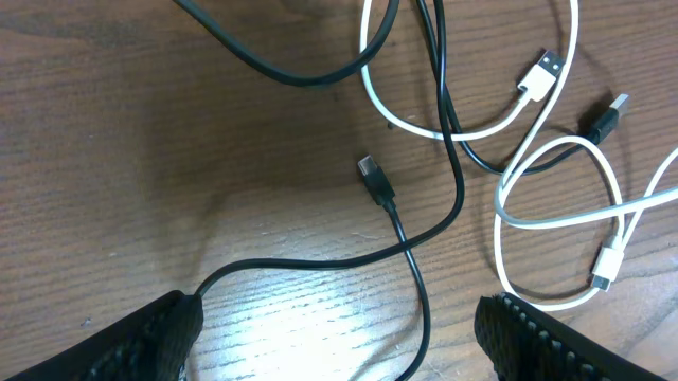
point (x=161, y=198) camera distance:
145 millimeters
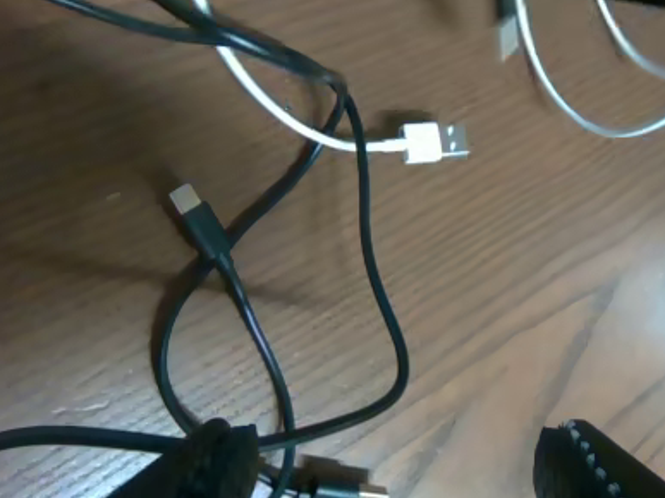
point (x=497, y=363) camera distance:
229 millimeters
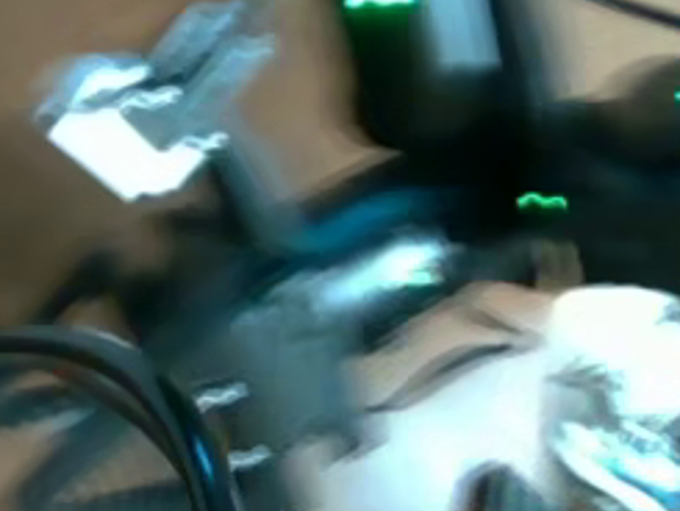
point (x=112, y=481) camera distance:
239 millimeters
